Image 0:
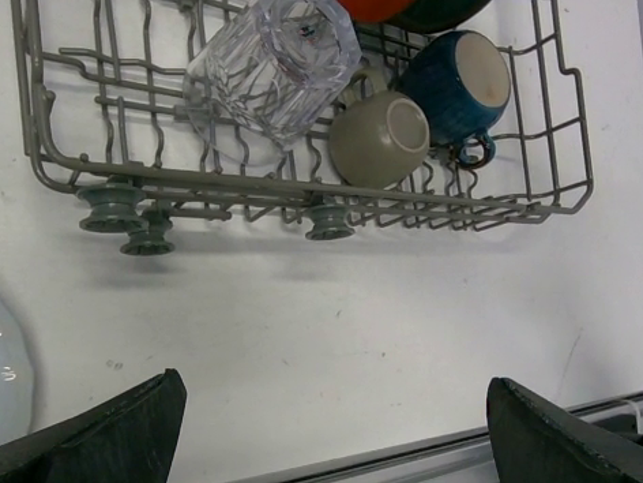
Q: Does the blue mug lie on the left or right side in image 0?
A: right
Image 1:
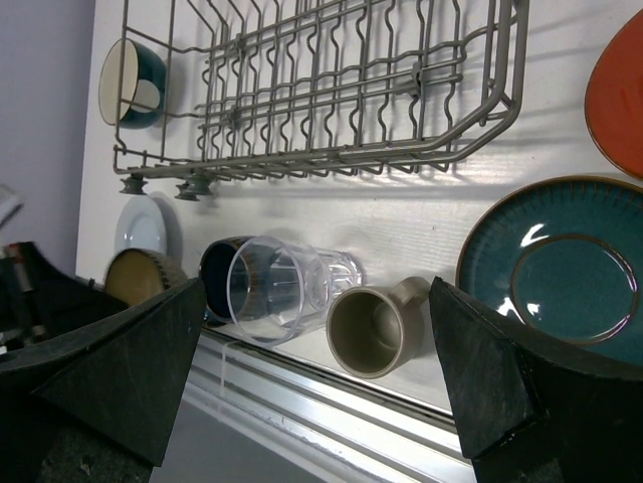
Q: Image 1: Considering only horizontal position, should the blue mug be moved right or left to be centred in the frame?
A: right
